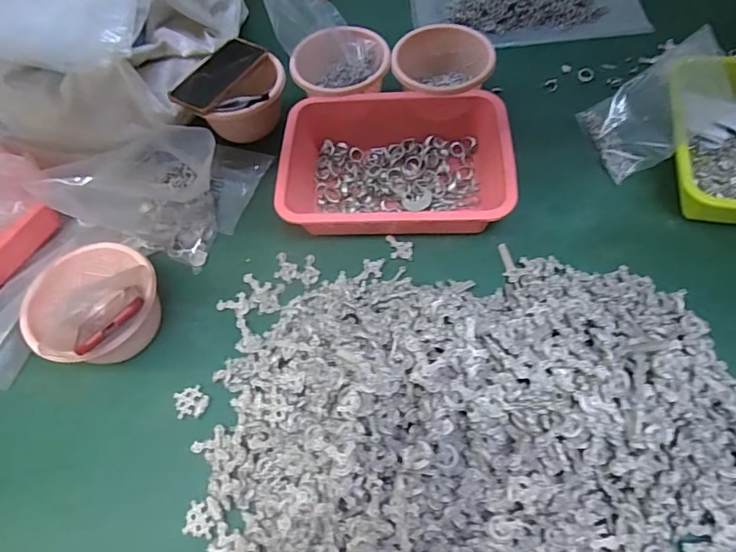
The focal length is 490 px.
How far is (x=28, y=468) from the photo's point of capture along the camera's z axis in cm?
56.4

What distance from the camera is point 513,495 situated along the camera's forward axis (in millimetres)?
408

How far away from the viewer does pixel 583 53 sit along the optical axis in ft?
2.82

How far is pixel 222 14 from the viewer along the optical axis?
2.857 ft

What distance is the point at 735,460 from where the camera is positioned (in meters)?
0.47

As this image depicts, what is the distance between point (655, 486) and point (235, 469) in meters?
0.41

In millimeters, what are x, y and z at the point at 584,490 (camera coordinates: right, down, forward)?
(190, 188, 431)

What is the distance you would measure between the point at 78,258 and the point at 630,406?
2.061ft

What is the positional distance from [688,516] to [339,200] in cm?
54.2

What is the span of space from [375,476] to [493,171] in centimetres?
43.5

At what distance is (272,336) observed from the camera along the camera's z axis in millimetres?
591

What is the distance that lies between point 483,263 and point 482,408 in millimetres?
282

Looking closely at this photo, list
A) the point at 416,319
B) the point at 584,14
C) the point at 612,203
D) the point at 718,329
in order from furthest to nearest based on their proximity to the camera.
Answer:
the point at 584,14 → the point at 612,203 → the point at 718,329 → the point at 416,319

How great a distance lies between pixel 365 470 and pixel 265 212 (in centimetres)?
41.9

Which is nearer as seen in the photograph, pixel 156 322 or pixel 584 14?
pixel 156 322

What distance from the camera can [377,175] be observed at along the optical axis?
0.73 metres

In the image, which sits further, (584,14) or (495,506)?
(584,14)

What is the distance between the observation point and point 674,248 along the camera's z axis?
666 mm

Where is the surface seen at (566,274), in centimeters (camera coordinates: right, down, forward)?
(25.1, -0.1, 62.6)

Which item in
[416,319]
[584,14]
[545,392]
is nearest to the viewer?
[545,392]

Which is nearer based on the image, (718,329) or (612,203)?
(718,329)

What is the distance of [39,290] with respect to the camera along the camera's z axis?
1.910 feet

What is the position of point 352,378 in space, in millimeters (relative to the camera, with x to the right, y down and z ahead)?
(-15, 100, 483)
